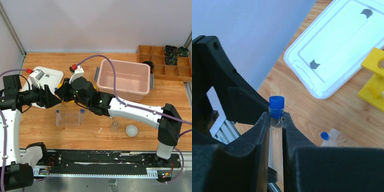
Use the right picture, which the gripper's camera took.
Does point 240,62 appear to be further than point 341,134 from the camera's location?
Yes

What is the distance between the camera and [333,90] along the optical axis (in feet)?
1.334

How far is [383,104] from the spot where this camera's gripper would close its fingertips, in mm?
274

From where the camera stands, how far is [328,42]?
476 millimetres

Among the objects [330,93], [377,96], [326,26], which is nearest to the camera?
[377,96]

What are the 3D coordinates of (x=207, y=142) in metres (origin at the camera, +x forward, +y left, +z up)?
(0.123, 0.059, -0.034)

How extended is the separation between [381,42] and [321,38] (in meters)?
0.162

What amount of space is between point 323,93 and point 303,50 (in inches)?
6.46

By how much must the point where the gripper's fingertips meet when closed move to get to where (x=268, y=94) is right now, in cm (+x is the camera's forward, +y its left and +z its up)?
(39.6, 5.1, 2.4)

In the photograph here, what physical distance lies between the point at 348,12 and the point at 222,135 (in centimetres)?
56.1

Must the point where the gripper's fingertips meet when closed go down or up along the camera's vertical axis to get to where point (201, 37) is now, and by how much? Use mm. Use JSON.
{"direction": "up", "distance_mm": 75}

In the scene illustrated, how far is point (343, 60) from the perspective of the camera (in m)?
0.430

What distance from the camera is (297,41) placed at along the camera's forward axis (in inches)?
20.88

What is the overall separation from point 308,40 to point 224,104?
38.7 cm

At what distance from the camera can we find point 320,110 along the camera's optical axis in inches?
16.80

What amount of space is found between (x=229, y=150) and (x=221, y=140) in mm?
591

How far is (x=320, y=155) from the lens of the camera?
0.033m

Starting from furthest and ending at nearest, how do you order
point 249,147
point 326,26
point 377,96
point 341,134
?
point 326,26 → point 341,134 → point 377,96 → point 249,147

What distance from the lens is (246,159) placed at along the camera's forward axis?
5.4 cm

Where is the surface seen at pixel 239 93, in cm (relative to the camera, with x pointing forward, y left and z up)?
(17.7, 5.0, 0.3)

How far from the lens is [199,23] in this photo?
1.409 feet

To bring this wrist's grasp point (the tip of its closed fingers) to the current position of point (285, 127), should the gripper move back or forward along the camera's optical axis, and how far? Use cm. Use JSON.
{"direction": "back", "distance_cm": 4.4}

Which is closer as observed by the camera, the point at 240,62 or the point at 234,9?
the point at 234,9

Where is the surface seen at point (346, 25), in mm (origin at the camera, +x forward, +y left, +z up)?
(459, -156, 189)

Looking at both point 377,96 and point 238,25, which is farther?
point 238,25

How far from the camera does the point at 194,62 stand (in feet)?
0.501

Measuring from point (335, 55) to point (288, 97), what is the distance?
0.170m
